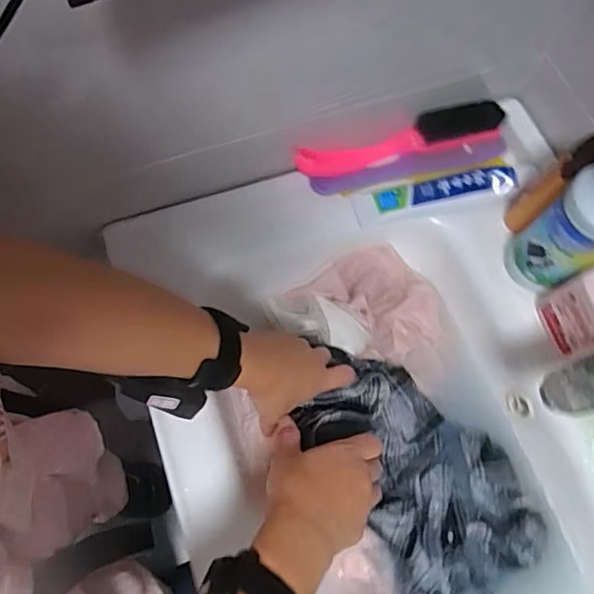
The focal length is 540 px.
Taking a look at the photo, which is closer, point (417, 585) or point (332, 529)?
point (332, 529)

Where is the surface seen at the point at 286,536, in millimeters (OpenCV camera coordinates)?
(-9, 153, 349)

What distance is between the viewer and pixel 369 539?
0.522 metres

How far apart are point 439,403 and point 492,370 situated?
6.2cm

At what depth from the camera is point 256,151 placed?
0.527 metres

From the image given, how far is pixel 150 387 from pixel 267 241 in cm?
22.2

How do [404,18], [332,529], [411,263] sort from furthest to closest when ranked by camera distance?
[411,263], [404,18], [332,529]

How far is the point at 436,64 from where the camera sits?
529 mm

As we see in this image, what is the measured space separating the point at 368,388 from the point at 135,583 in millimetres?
466

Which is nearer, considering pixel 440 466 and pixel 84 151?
pixel 84 151

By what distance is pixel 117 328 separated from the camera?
315mm

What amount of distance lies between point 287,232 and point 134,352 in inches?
10.40

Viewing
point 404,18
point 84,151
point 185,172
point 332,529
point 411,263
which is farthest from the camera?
point 411,263

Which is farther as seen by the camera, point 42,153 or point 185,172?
point 185,172

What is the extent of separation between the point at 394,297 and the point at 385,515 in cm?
22.9

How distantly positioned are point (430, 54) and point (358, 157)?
122mm

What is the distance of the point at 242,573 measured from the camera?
0.322 metres

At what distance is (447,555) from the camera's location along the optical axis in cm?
52.6

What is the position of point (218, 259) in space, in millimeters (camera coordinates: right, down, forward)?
(-84, -39, 549)

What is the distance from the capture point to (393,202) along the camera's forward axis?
1.870 feet

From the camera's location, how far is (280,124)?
0.507 m

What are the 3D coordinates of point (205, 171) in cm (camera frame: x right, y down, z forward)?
(-9.4, -12.5, 52.6)

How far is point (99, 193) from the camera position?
48.1 cm
